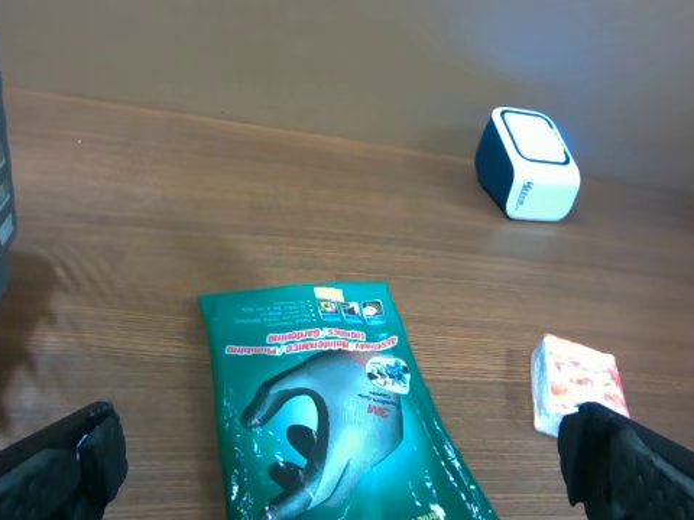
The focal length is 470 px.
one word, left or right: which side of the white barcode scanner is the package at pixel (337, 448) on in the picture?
left
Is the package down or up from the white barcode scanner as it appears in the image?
down
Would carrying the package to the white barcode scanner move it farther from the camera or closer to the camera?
farther
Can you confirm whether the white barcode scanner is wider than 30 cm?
no
